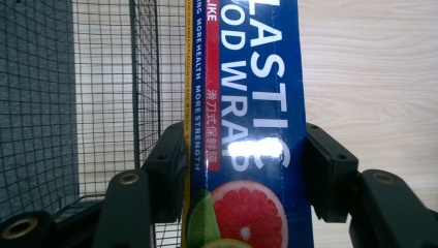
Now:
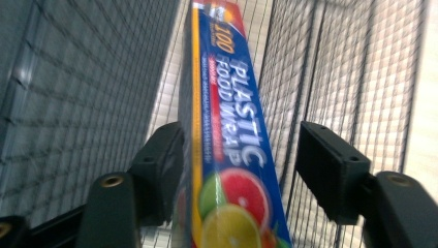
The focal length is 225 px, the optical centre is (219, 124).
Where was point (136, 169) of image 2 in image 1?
on the gripper
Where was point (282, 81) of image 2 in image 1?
hidden
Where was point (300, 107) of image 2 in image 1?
hidden
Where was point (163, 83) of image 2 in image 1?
[77, 73]
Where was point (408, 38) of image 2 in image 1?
out of view
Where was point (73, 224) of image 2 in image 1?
on the gripper
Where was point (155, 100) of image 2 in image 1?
[74, 91]
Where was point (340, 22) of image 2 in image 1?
out of view
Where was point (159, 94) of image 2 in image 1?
[76, 85]
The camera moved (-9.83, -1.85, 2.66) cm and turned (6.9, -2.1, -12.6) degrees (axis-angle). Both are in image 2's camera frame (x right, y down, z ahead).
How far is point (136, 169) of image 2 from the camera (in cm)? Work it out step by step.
Match in image 1: it moves with the camera, so can't triangulate
Depth ≈ 7.0 cm
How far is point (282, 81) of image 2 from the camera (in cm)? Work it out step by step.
Match in image 1: hidden, so can't triangulate
Depth ≈ 32.4 cm
